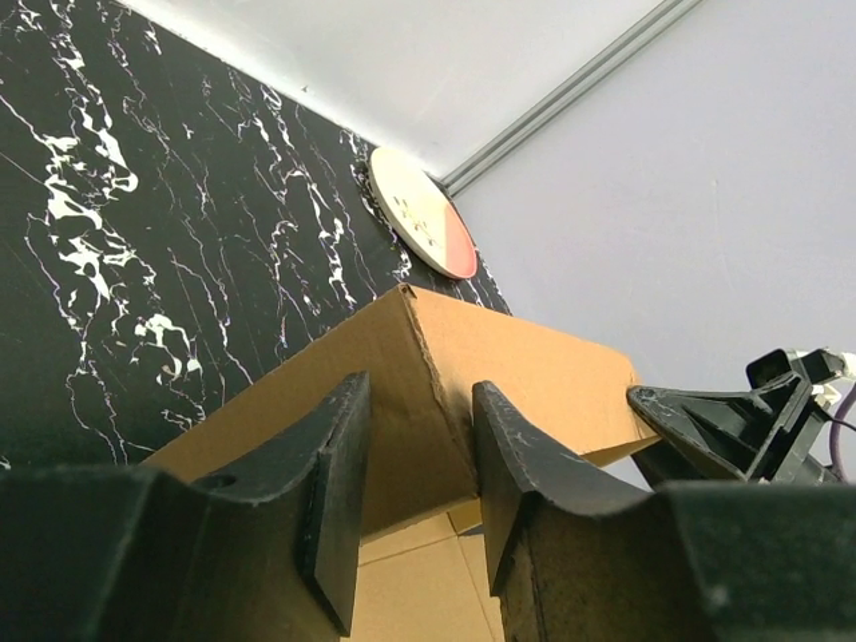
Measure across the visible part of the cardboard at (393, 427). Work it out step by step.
Real span ≈ 6.0 cm
Endpoints: (358, 313), (421, 516)
Span in pixels = sqrt((421 - 358)^2 + (516 - 313)^2) = 213 px
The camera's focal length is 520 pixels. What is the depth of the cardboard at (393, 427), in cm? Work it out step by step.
Depth = focal length * real span / span in pixels = 520 * 6.0 / 213 = 14.6 cm
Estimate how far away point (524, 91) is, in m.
0.811
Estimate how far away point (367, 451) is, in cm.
13.9
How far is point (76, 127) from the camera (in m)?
0.325
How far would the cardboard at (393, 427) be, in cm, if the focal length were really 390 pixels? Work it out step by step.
Depth = focal length * real span / span in pixels = 390 * 6.0 / 213 = 11.0 cm
